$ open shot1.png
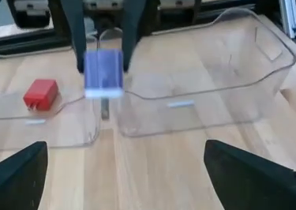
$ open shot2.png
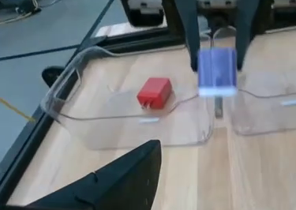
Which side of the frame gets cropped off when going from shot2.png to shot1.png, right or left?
left
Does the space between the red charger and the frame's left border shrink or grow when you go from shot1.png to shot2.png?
grow
